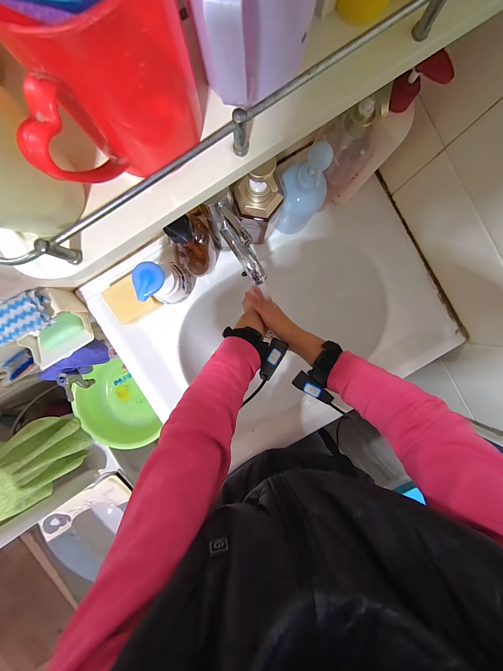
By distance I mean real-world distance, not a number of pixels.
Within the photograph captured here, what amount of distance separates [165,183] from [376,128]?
302 millimetres

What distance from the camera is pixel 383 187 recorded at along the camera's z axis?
1.636 feet

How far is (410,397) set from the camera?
343mm

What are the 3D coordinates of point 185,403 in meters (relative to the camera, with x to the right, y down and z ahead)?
(-0.084, 0.087, 0.329)

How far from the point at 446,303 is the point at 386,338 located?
0.425 feet

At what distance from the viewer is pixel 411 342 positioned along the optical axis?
528mm

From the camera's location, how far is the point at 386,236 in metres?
0.506

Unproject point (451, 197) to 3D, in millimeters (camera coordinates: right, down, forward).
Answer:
(304, -210, 391)

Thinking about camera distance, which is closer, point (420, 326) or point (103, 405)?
point (420, 326)

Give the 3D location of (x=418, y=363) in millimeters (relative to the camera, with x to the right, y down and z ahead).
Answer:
(339, 58, 524)

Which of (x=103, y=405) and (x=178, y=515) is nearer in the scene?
(x=178, y=515)

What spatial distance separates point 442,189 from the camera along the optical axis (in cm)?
39.7

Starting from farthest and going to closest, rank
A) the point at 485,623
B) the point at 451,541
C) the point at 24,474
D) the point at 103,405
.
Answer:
1. the point at 103,405
2. the point at 24,474
3. the point at 451,541
4. the point at 485,623

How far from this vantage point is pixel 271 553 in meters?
0.202

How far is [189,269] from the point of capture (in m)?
0.421

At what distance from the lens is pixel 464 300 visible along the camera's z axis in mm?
484

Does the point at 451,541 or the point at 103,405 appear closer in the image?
the point at 451,541

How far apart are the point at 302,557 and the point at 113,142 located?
0.325m

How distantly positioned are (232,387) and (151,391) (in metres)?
0.237

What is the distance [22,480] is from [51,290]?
54.6cm

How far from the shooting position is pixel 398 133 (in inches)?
12.89

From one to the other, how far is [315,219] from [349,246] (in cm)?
9.0

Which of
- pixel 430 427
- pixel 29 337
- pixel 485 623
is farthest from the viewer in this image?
pixel 29 337
